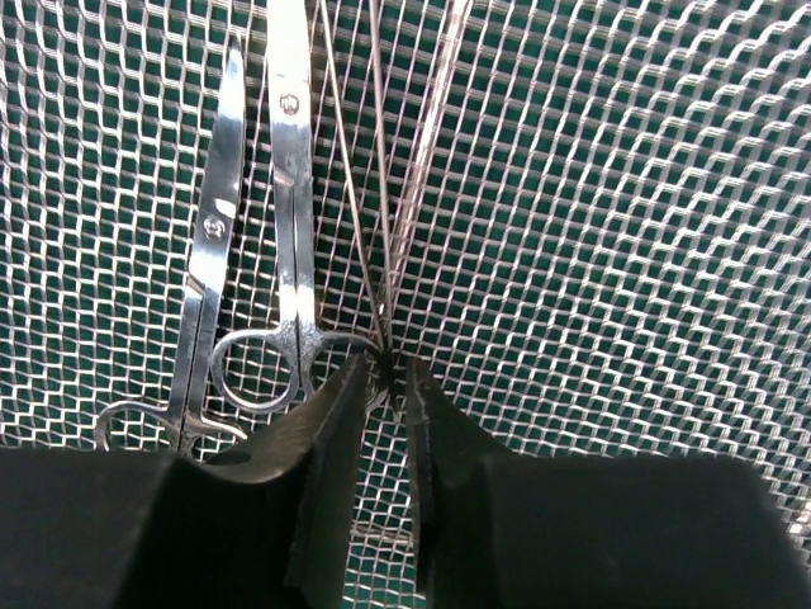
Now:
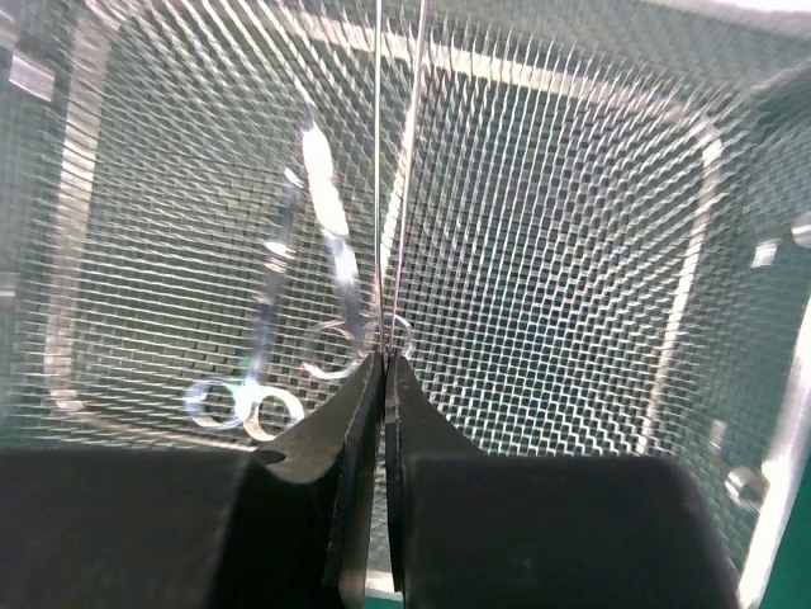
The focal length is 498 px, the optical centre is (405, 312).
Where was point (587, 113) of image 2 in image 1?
out of view
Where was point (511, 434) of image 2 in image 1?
hidden
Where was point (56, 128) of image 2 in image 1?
out of view
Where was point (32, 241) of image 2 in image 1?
out of view
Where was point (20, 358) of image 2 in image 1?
out of view
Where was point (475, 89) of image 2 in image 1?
out of view
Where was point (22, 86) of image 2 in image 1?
out of view
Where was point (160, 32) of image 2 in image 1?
out of view
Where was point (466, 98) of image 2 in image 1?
out of view
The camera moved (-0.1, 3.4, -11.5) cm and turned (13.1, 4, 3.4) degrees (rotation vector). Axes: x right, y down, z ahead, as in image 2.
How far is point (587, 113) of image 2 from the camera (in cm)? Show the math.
Match in image 1: out of view, so can't triangulate
Depth ≈ 25.0 cm
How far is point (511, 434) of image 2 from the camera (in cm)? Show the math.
Match in image 1: hidden, so can't triangulate
Depth ≈ 26.8 cm
